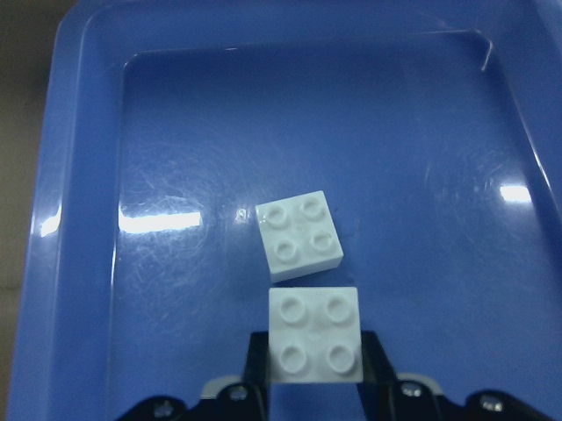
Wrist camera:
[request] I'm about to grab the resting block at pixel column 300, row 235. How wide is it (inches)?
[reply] My estimate is 1.3 in.
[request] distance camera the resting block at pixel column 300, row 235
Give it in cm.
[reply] About 17.9 cm.
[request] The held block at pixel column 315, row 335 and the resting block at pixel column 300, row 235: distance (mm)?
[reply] Around 48 mm.
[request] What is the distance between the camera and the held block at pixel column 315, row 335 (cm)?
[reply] It's about 14.6 cm away.
